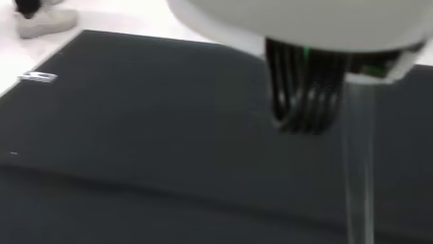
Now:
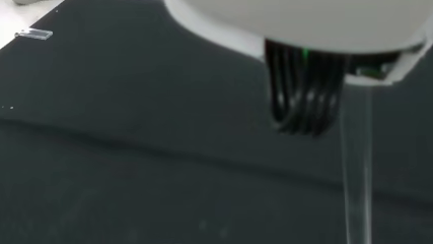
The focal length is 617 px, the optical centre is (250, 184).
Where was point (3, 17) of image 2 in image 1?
[8, 53]
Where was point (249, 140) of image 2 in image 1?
[248, 181]
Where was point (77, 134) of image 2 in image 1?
[78, 179]
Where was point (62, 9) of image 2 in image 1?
[66, 51]
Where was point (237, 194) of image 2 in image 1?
[237, 237]
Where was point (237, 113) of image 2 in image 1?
[236, 153]
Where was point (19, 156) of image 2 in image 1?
[20, 202]
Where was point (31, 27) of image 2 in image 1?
[35, 71]
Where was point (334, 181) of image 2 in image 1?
[333, 222]
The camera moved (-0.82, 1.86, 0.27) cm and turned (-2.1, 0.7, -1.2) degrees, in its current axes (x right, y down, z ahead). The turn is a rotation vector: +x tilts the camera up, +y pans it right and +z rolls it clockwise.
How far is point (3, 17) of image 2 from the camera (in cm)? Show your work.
Same point in image 1: (8, 53)
Lens distortion: small
Without the rotation = (8, 53) rotated by (2.1, -0.7, 1.2) degrees = (0, 23)
Shift in y = 23 - 17 = 6 px, too small to triangulate
Depth ~ 255.9 cm
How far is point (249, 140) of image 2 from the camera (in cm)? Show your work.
Same point in image 1: (248, 181)
Lens distortion: small
Without the rotation = (248, 181) rotated by (2.1, -0.7, 1.2) degrees = (241, 158)
Shift in y = 158 - 140 = 18 px
Pixels from centre = 158 - 184 = -26 px
Depth = (focal length * move down - pixels from centre * move ahead) / shift = (617 * 1.86 - (-26) * 0.27) / 18 = (1147.62 - (-7.02)) / 18 = 1154.64 / 18 = 64.1 cm
